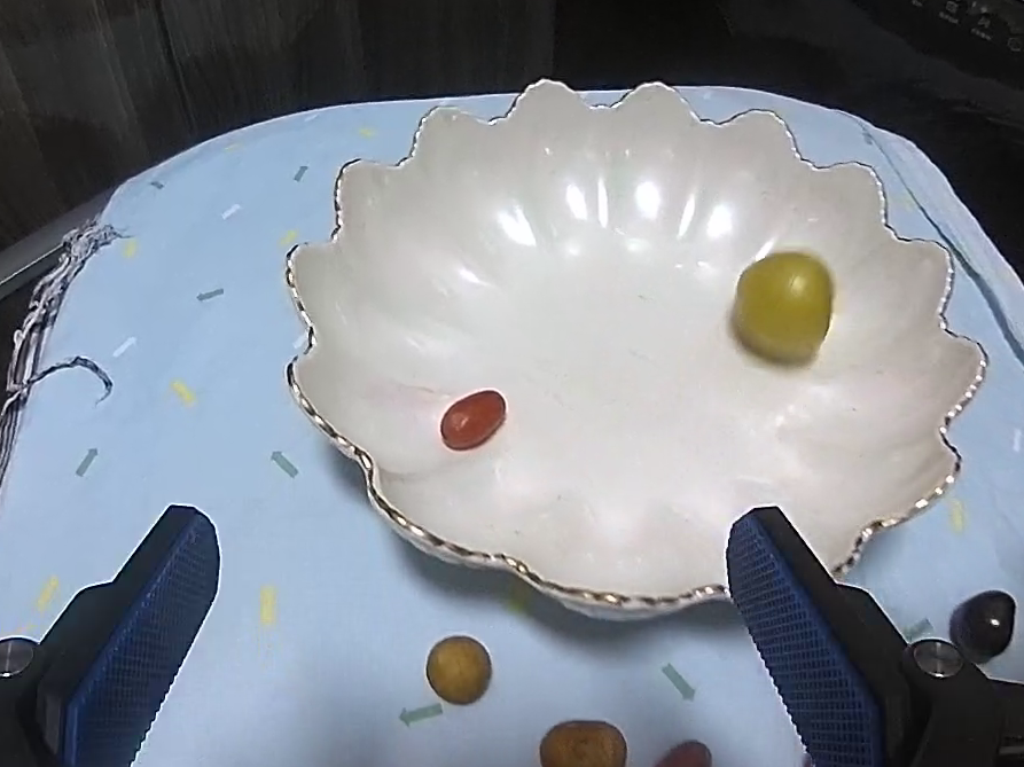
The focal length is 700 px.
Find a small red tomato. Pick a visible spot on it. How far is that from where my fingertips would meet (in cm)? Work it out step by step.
Where the fingertips would meet: at (462, 508), depth ≈ 13.1 cm
Small red tomato: at (477, 414), depth ≈ 28.0 cm
Forward = object depth − fingertip depth = 28.0 − 13.1 = 14.9 cm
Right of the fingertips ≈ 0.6 cm
Down from the fingertips ≈ 0.1 cm
Straight-line distance = √(forward² + right² + down²) = √(14.9² + 0.6² + 0.1²) = 14.9 cm
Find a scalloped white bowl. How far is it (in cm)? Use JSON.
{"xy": [560, 253], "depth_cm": 36.2}
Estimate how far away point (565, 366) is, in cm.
31.6
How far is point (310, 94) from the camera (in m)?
0.609
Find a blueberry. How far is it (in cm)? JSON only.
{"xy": [980, 621], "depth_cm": 19.8}
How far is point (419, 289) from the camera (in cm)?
33.3
